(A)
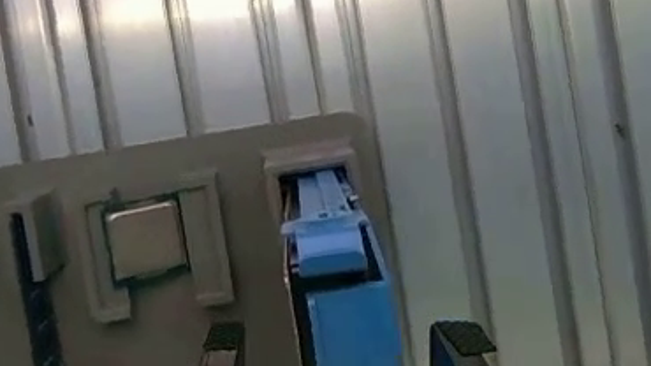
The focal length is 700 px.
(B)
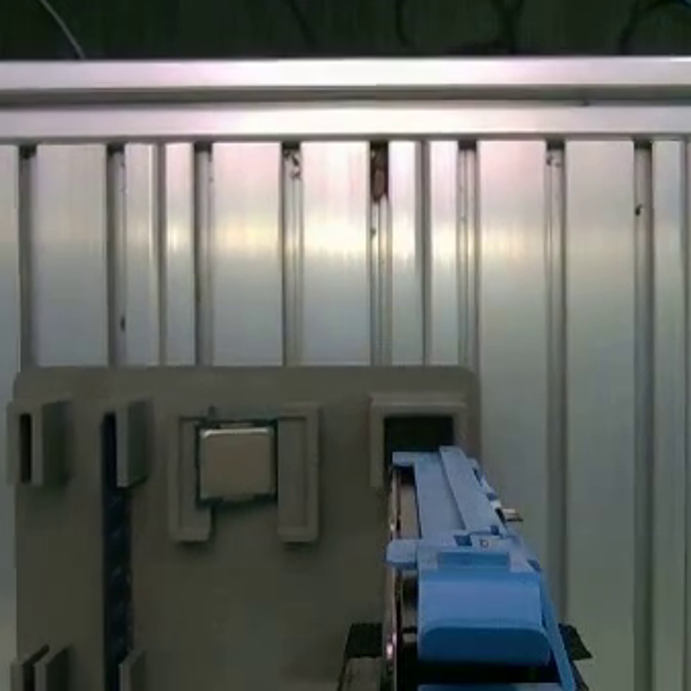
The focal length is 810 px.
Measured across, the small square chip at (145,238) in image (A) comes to 3 centimeters.
